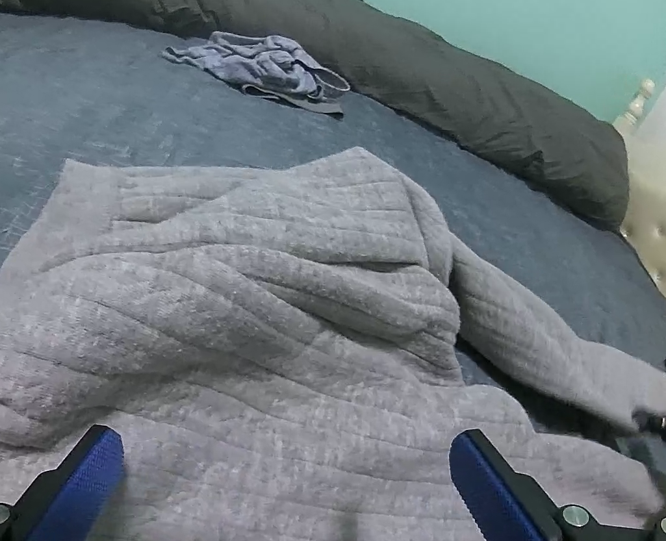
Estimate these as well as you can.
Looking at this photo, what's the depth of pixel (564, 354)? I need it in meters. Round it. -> 0.29 m
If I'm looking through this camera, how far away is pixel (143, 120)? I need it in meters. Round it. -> 0.35 m
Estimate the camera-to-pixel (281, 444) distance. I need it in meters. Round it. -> 0.17 m
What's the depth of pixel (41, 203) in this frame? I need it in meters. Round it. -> 0.22 m
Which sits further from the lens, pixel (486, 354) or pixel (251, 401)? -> Pixel (486, 354)
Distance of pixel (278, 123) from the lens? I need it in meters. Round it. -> 0.48 m
